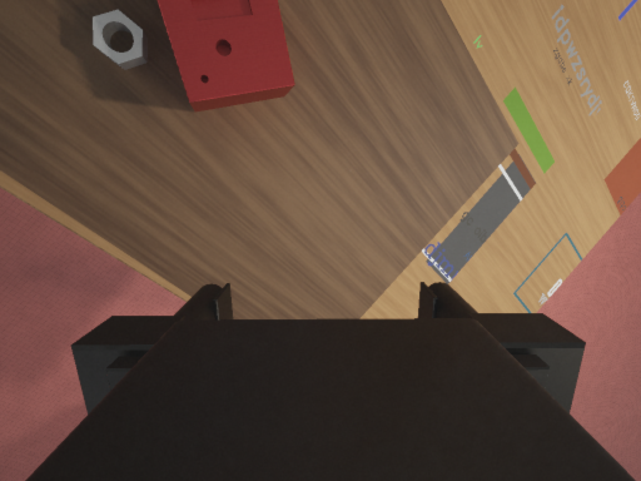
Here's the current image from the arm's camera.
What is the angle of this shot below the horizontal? 67°
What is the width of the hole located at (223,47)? 0.3 inches
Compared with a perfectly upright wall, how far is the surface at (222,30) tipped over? 90°
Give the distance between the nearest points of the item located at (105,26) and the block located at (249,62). 0.6 inches
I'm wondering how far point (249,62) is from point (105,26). 3.5 inches
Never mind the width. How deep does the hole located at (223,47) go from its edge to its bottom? 0.4 inches
